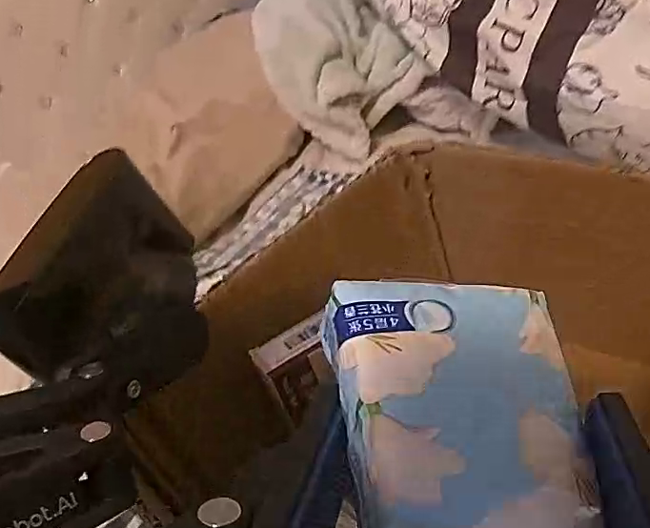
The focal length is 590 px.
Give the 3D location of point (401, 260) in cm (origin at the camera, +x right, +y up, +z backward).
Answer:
(5.1, 0.2, -39.4)

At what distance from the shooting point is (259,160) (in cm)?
67.8

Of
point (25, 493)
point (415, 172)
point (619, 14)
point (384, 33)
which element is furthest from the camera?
point (384, 33)

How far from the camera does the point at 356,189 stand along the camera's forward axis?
0.358 meters

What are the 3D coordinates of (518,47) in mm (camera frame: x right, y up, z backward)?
(164, 192, -472)

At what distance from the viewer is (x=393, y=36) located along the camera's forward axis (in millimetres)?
645

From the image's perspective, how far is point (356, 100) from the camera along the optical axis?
0.684 metres

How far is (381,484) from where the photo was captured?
0.095 meters

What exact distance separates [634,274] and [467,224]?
0.118 metres

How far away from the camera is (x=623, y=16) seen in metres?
0.415

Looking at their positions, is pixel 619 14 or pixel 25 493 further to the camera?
pixel 619 14

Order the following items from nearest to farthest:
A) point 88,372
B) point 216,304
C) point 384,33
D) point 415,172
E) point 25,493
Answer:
1. point 25,493
2. point 88,372
3. point 216,304
4. point 415,172
5. point 384,33

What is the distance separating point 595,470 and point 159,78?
75.1 cm

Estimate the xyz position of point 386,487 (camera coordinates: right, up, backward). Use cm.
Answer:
(0.9, -3.8, -9.4)

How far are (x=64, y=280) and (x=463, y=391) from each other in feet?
0.405

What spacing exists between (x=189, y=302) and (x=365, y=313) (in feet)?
0.291

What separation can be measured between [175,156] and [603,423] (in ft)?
1.951

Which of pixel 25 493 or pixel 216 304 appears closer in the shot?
pixel 25 493

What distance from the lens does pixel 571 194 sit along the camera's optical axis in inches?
11.96

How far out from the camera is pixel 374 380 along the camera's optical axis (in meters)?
0.104

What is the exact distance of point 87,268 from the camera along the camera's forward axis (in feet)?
0.559

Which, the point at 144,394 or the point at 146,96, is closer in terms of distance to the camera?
the point at 144,394

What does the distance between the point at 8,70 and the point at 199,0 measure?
0.489 m
